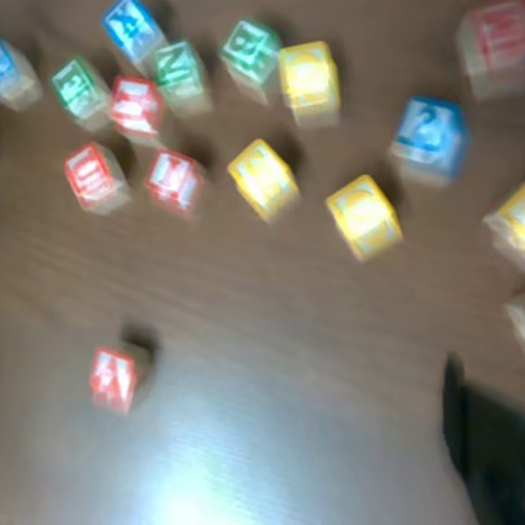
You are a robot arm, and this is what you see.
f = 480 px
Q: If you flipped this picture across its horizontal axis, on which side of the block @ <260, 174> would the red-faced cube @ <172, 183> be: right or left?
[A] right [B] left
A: [B] left
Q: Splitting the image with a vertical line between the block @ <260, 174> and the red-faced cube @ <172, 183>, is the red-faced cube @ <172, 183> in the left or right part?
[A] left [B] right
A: [A] left
